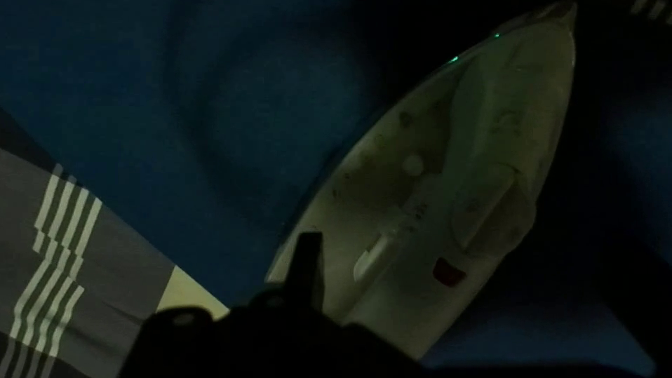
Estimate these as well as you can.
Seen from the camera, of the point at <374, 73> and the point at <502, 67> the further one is the point at <374, 73>.
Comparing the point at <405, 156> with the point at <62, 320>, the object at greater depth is the point at <62, 320>.
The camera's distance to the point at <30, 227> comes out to 38.0 cm.
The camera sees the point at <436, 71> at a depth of 24.8 cm.
